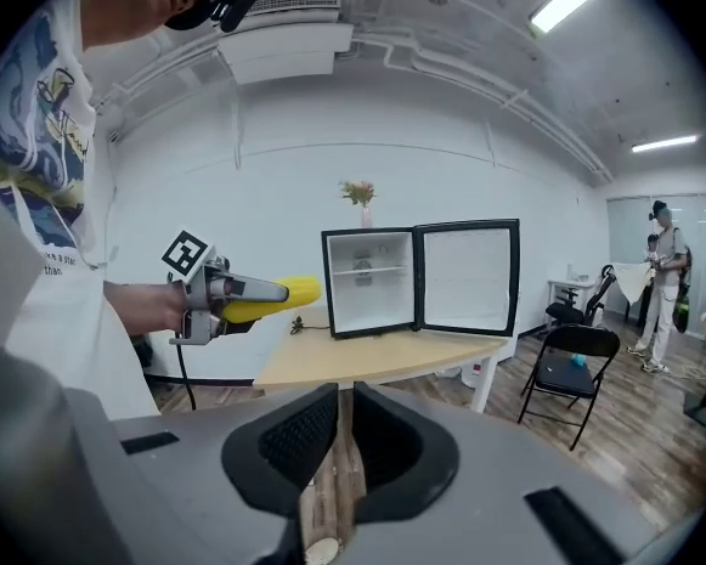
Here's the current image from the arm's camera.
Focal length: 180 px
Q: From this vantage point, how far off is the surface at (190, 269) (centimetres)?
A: 18.6 cm from the camera.
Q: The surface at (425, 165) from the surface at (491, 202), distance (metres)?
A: It's about 0.828 m.
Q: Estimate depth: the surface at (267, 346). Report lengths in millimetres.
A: 1473 mm from the camera.
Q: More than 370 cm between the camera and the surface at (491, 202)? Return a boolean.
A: False
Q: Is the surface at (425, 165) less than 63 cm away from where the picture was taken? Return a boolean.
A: False
